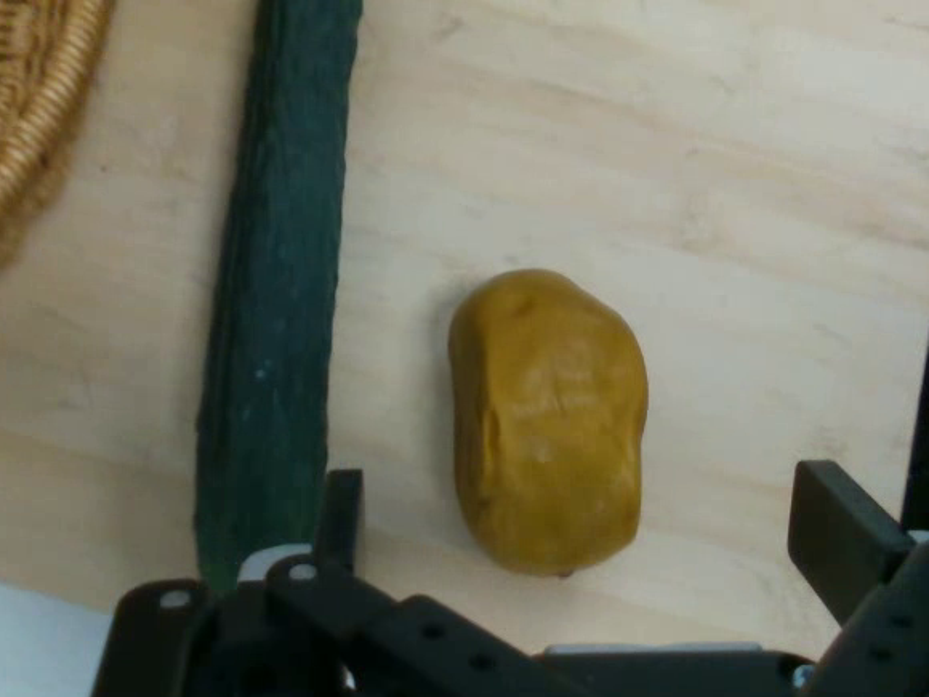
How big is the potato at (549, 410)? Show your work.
Actual size ≈ 9.3 cm
Endpoints: (543, 270), (558, 576)
Apparent size = √((558 − 543)² + (576 − 270)²) = 306 px
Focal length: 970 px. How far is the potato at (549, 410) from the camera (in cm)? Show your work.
Distance from the camera = focal length × actual size ÷ apparent size = 970 × 9.3 ÷ 306 = 29.5 cm
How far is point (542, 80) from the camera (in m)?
0.352
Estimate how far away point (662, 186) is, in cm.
34.6
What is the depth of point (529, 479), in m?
0.278
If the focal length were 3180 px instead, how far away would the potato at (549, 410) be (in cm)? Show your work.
Distance from the camera = focal length × actual size ÷ apparent size = 3180 × 9.3 ÷ 306 = 96.6 cm
